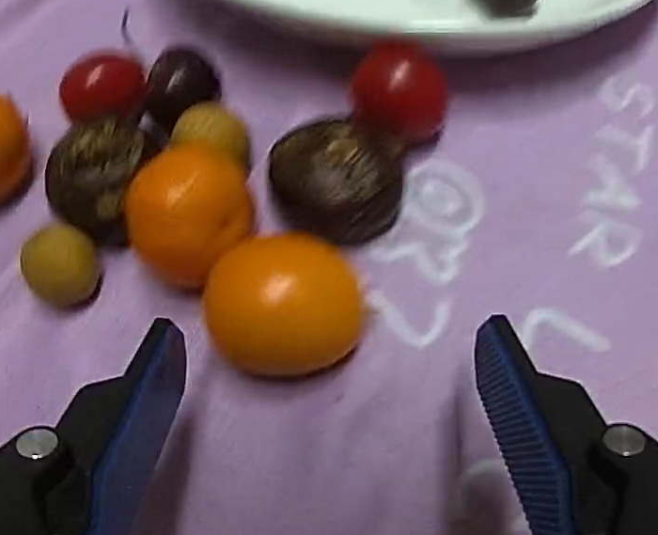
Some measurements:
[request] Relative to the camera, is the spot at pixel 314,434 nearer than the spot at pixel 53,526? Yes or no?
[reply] No.
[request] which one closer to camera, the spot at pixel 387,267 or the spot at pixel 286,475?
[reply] The spot at pixel 286,475.
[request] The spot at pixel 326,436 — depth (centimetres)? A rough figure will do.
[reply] 15 centimetres.
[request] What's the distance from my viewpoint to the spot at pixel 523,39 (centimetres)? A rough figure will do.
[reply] 17 centimetres.
